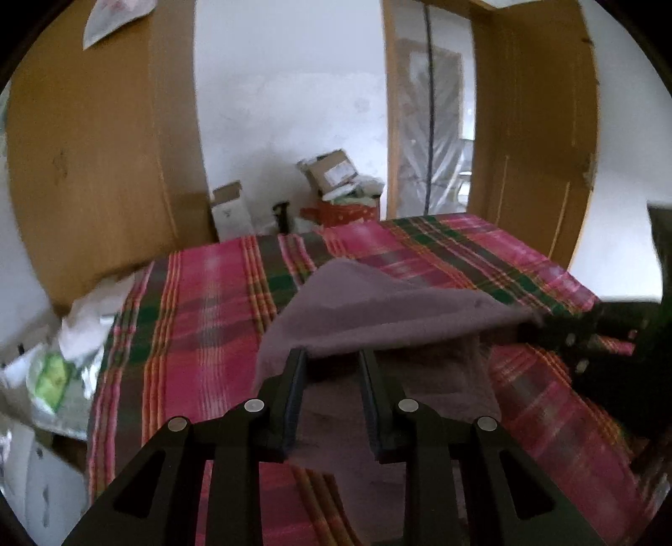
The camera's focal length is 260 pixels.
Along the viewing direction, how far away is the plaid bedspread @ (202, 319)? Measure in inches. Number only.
11.7
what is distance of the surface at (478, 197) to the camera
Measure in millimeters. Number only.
1621
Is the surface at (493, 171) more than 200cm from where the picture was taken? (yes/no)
no
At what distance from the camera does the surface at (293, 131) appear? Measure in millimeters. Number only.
1069
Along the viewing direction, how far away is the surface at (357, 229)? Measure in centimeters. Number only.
47.5
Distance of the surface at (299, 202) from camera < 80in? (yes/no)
yes
